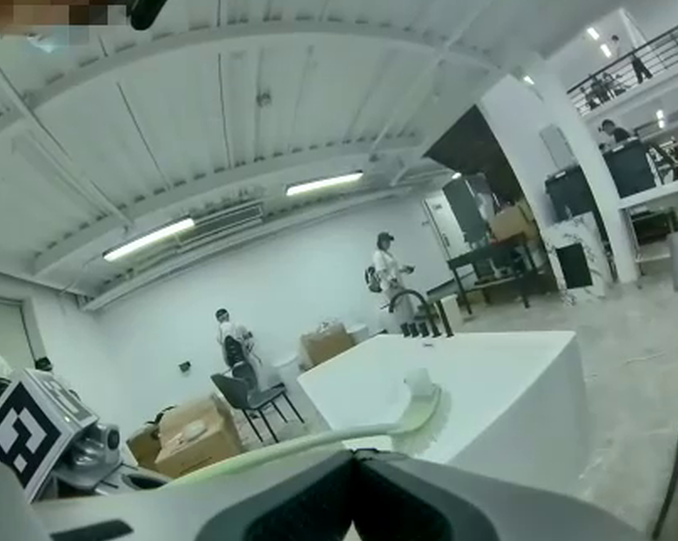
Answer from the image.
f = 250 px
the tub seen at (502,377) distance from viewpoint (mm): 605
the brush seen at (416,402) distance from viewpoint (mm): 279
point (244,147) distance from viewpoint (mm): 2750
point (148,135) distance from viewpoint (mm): 1912
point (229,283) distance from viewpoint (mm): 4087
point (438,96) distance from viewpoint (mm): 3103
